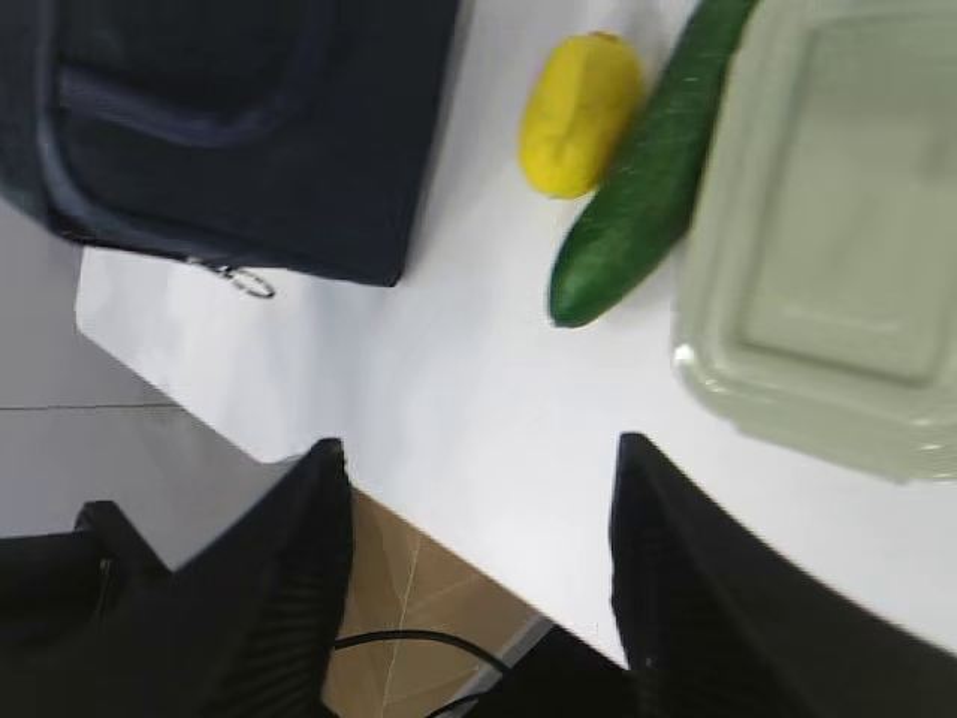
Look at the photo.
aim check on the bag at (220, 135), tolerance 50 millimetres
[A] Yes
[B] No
[B] No
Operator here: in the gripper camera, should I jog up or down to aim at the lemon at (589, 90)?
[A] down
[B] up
[B] up
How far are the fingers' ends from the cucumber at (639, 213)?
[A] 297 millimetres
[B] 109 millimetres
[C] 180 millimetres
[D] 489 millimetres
[C] 180 millimetres
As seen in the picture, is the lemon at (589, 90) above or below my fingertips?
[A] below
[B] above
[B] above
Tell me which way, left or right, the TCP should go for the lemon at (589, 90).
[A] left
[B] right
[B] right
